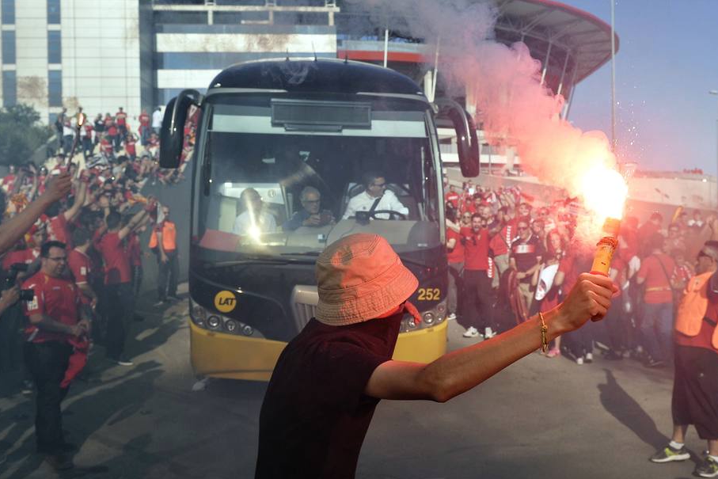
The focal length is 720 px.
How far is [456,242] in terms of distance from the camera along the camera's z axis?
12346 mm

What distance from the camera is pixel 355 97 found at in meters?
7.26

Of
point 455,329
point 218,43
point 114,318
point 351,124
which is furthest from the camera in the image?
point 218,43

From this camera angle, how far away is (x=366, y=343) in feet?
6.82

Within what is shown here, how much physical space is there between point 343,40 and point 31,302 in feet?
29.1

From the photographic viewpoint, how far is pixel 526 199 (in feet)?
51.2

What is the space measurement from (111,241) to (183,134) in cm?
318

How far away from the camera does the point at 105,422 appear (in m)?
7.10

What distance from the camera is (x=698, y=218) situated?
1276 cm

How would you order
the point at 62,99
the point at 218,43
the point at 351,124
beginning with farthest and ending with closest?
the point at 62,99 > the point at 218,43 > the point at 351,124

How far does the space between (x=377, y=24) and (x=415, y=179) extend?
534cm

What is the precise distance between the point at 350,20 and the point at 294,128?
526 centimetres

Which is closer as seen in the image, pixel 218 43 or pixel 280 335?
pixel 280 335

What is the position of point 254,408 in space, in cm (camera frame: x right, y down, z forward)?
(-109, 177, 759)

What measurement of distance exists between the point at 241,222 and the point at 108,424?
232 cm

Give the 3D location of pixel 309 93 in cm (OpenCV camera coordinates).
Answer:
(-50, -148, 721)

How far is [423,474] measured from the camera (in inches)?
225

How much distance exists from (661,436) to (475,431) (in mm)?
1719

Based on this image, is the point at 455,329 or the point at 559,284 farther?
the point at 455,329

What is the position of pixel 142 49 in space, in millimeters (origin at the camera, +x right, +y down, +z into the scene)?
(-13667, -12040, 45383)

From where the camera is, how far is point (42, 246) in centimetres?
583

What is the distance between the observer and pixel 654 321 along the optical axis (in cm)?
938

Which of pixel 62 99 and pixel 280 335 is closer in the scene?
pixel 280 335
